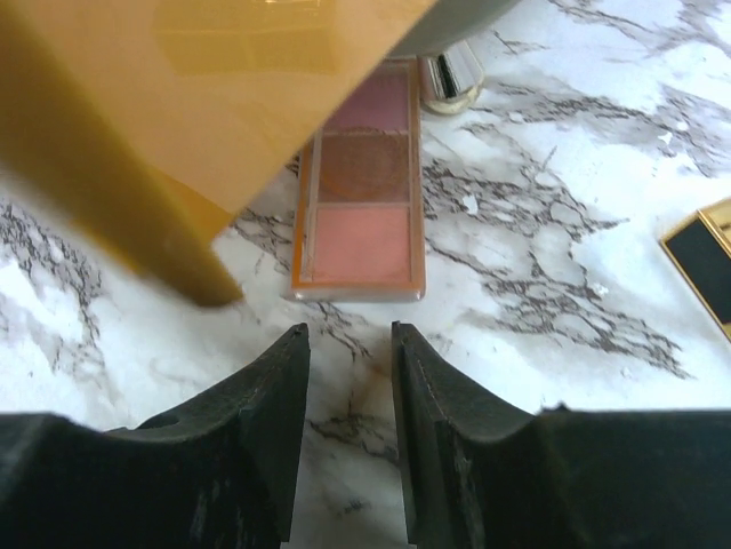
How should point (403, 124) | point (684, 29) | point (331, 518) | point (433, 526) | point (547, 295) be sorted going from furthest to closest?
1. point (684, 29)
2. point (403, 124)
3. point (547, 295)
4. point (331, 518)
5. point (433, 526)

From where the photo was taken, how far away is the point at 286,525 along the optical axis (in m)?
0.103

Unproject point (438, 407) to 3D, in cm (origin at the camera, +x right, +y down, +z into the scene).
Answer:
(1.2, 2.3, 8.0)

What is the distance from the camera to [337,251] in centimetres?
16.1

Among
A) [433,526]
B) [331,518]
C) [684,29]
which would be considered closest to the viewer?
[433,526]

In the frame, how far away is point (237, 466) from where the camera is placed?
0.067m

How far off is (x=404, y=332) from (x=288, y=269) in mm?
54

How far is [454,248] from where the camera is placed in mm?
165

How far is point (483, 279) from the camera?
160 millimetres

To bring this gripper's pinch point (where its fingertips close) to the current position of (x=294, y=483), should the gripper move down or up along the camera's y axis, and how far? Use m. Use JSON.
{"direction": "down", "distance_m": 0.033}

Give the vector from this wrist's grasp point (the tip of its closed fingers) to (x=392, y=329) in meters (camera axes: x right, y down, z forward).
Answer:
(0.014, -0.002, 0.002)

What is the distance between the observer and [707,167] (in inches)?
6.82

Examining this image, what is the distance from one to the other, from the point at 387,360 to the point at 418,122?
0.095 meters

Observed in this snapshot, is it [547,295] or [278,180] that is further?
[278,180]

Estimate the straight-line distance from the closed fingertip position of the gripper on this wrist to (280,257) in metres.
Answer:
0.042

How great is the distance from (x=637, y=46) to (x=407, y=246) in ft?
0.481

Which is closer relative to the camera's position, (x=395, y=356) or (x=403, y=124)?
(x=395, y=356)

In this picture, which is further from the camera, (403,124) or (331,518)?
(403,124)

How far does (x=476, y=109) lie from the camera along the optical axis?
189 mm

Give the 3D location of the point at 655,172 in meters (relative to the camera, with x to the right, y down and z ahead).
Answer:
(0.112, -0.041, 0.173)

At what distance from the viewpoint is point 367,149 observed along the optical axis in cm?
17.7

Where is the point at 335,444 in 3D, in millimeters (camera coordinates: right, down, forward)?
(-11, 53, 142)

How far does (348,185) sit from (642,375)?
121mm

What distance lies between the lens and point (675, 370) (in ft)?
0.476

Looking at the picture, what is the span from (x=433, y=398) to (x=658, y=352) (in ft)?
0.343

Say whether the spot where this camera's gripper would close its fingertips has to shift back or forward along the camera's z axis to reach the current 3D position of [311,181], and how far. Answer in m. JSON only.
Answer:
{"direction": "forward", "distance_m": 0.023}

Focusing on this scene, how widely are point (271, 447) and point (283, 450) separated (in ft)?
0.040
